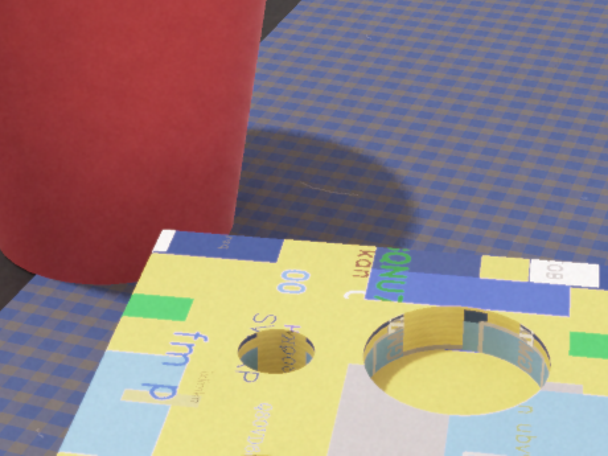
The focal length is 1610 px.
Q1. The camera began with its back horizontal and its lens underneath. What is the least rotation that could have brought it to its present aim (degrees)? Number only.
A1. 59

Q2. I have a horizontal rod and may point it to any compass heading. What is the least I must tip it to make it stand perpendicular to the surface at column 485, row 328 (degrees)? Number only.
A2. 0

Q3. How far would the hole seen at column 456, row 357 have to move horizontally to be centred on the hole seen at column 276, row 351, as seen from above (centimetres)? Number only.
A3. 4

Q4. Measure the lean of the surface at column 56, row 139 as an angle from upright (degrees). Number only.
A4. 9

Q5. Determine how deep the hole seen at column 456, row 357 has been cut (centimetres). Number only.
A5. 1

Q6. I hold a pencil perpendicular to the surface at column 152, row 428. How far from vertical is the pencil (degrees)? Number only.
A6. 0

